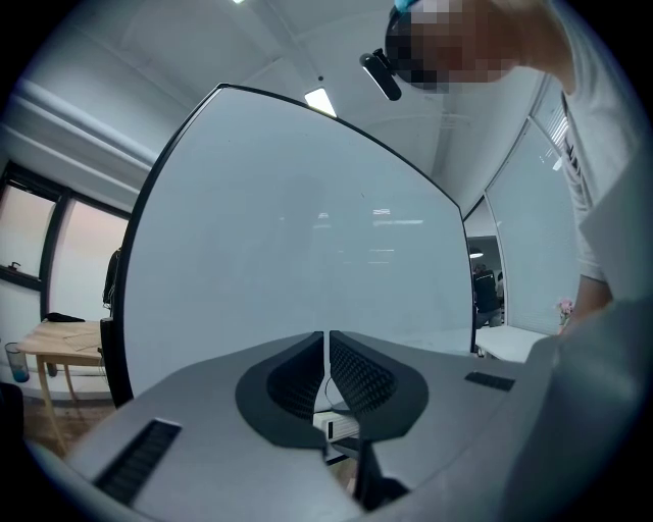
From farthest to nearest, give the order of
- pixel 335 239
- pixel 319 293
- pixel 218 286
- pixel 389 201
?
pixel 389 201 → pixel 335 239 → pixel 319 293 → pixel 218 286

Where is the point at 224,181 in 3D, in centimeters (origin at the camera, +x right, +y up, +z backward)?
(-16.5, 12.8, -21.0)

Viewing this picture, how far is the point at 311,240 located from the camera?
263mm

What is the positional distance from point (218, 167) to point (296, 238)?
18.4 cm

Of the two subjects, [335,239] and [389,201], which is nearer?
[335,239]

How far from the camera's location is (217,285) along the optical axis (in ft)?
0.620

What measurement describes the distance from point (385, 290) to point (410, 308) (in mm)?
106

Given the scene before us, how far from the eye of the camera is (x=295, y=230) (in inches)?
9.96

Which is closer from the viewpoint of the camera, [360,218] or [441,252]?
[360,218]

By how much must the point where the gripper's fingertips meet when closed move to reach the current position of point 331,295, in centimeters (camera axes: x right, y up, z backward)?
(0.1, -0.8, -15.3)

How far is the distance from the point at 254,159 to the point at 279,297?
24.7cm

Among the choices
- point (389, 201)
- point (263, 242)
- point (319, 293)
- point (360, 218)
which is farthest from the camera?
point (389, 201)

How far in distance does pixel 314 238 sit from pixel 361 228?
0.367ft

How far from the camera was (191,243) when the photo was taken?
0.179m

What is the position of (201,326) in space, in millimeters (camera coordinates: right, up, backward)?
(-173, -93, -170)

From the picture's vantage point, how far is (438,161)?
2186 millimetres

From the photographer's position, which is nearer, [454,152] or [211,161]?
[211,161]

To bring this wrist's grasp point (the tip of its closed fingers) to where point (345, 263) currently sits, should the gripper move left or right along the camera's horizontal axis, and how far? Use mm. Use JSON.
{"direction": "right", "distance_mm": 28}

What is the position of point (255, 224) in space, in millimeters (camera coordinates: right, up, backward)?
(-110, 55, -225)

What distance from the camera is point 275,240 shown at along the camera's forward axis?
236 millimetres

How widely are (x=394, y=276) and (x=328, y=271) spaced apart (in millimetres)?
172

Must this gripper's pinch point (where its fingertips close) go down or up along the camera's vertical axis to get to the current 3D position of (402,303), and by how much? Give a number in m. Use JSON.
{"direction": "down", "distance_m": 0.051}

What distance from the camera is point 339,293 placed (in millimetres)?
270

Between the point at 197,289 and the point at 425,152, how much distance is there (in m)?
3.158

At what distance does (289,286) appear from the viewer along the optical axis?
0.234 m

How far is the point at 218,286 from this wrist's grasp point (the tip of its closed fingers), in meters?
0.178

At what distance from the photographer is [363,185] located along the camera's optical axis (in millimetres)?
348
